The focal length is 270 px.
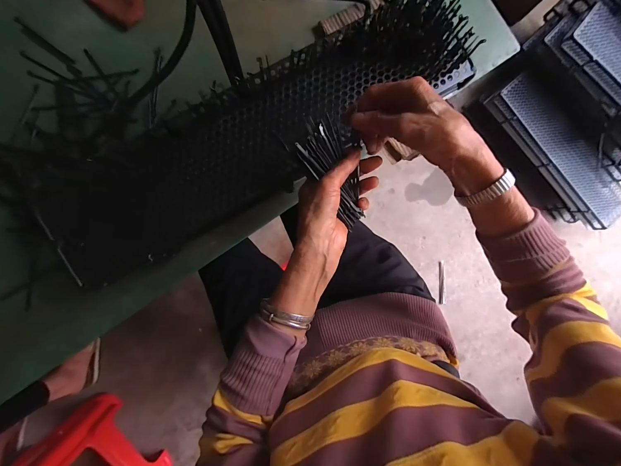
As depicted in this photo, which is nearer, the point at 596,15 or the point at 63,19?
the point at 63,19

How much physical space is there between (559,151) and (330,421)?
1.206 metres

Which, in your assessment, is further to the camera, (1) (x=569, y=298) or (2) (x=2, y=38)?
(2) (x=2, y=38)

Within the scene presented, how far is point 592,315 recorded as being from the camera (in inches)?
10.49

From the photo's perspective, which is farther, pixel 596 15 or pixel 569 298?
pixel 596 15

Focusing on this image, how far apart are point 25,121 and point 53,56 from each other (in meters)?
0.107

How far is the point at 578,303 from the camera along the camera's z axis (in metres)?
0.284

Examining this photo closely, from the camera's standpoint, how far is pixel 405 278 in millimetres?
488

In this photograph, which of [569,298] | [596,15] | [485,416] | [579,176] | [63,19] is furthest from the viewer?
[579,176]

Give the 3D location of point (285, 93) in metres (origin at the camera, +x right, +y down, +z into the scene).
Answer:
(-0.033, -0.186, 0.366)

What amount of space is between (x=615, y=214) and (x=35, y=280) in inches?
63.60

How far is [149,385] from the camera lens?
1008 mm

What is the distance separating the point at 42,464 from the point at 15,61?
1.011 meters

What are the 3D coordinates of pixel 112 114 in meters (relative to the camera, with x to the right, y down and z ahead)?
(-0.294, -0.176, 0.408)

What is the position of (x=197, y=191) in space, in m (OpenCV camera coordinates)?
(-0.147, -0.054, 0.357)

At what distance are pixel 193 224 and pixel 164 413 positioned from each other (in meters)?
1.042

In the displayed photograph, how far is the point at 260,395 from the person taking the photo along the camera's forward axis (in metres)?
0.291

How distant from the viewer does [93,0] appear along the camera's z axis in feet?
1.321

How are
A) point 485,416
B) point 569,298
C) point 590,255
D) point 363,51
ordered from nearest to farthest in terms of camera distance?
point 485,416 → point 569,298 → point 363,51 → point 590,255

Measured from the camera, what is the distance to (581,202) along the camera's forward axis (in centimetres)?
97.4

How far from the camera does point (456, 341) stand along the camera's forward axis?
42.34 inches

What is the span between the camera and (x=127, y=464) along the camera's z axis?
34.14 inches

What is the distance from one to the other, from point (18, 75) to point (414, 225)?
109.1 centimetres
